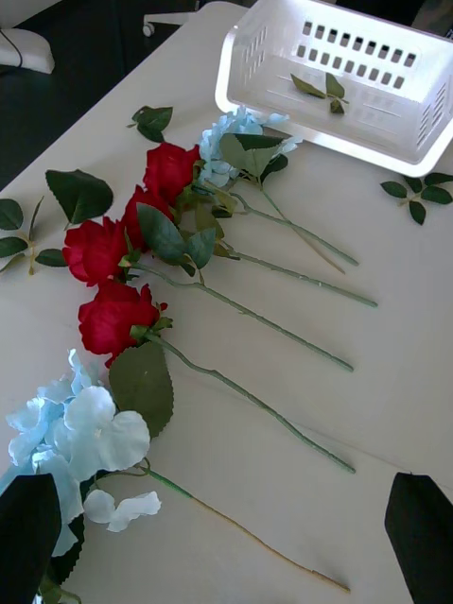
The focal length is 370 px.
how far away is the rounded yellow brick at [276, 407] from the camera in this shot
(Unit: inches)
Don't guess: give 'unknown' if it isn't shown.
unknown

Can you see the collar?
no

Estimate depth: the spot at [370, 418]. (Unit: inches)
15.7 inches

